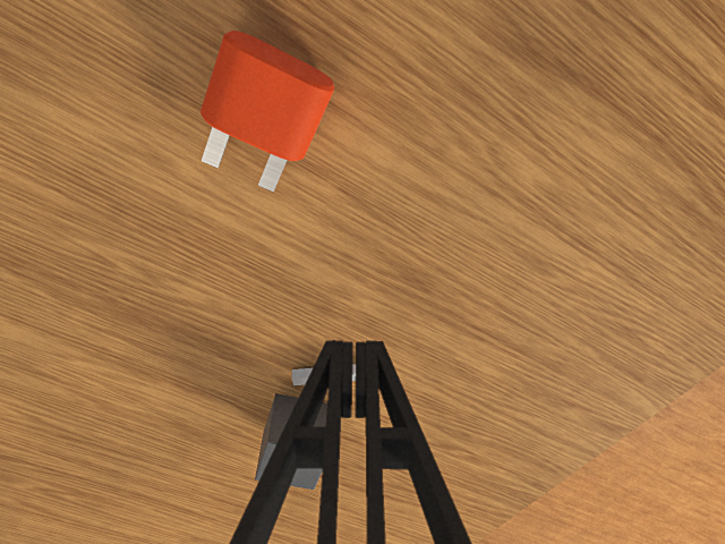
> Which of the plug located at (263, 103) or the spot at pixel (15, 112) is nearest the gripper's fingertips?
That would be the plug located at (263, 103).
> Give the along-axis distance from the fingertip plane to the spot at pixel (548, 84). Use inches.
The spot at pixel (548, 84) is 3.8 in ahead.
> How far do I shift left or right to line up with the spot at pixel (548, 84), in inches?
Roughly 2.8 in right.
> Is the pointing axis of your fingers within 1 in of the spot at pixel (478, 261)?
No.
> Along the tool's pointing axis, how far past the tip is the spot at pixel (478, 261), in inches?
The spot at pixel (478, 261): 3.8 in.
